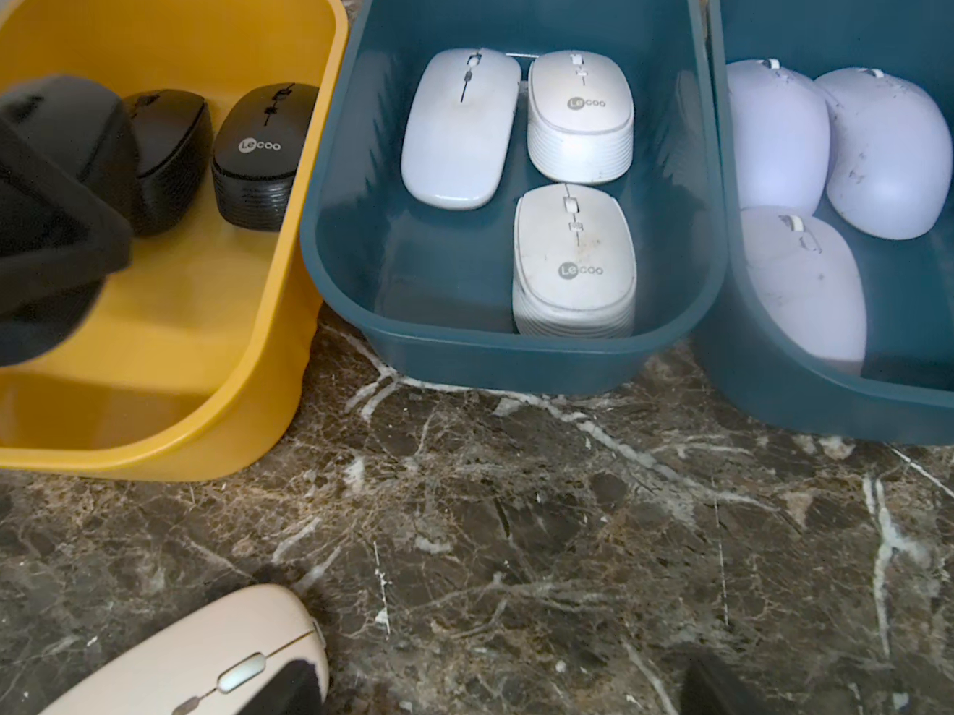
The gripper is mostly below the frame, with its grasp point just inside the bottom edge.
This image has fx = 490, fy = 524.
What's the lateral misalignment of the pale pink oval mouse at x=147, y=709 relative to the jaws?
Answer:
left: 119 millimeters
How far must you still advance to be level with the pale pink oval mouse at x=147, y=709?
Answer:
roughly 40 millimeters
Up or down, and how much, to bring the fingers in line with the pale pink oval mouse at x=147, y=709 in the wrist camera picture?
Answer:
down: 70 millimeters
